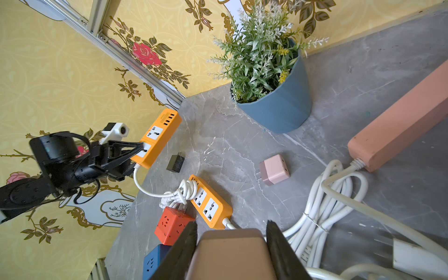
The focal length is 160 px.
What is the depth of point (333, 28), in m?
0.352
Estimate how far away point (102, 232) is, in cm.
61.8
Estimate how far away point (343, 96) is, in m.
0.291
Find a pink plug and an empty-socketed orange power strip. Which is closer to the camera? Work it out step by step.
Pink plug: at (274, 171), depth: about 28.1 cm
Empty-socketed orange power strip: at (154, 140), depth: about 36.8 cm
Compare the depths: 28.1 < 36.8
Closer: pink plug
